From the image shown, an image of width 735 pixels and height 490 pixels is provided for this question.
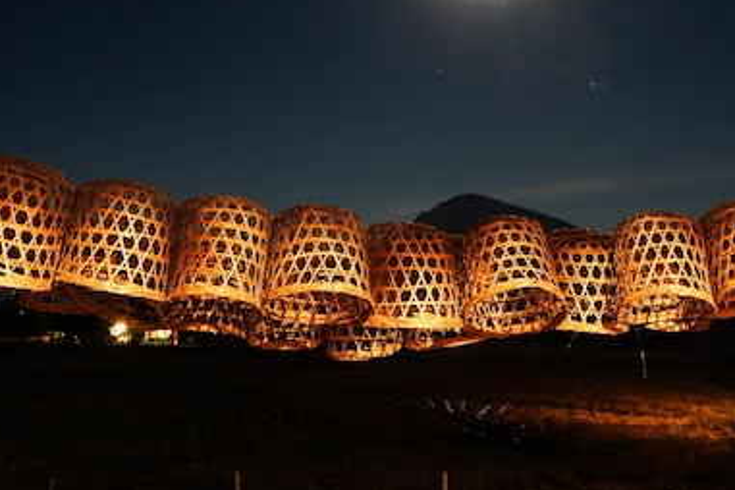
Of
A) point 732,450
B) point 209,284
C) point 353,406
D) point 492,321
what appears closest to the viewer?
point 209,284

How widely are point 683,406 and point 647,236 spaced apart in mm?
21550

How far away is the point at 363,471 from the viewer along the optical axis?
13.0 metres

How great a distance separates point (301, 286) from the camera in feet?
8.56

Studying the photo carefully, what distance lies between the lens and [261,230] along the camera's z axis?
285 cm

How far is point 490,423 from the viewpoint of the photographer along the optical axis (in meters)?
17.3

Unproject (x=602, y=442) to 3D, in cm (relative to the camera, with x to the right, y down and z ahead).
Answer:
(466, 391, 1565)

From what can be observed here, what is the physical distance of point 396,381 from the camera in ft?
93.6

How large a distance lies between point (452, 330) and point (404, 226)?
1.52 feet

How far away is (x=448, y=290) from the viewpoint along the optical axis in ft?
9.81

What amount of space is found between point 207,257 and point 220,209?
0.18 meters

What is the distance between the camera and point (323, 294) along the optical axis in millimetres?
3097

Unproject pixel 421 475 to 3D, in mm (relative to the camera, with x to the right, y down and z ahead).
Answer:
(842, 3585, 12383)

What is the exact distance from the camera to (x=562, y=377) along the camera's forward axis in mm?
31846

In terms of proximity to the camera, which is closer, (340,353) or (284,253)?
(284,253)

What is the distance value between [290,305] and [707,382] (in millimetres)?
30274

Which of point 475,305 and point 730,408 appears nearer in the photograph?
point 475,305

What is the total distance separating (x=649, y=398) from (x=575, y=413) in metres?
5.17

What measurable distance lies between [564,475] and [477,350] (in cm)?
3692

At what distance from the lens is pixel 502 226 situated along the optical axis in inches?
115

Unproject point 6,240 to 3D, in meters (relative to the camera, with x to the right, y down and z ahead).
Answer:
(-1.18, -0.02, 2.62)

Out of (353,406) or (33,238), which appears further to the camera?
(353,406)

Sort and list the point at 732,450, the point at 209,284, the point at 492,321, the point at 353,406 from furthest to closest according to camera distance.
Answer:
1. the point at 353,406
2. the point at 732,450
3. the point at 492,321
4. the point at 209,284
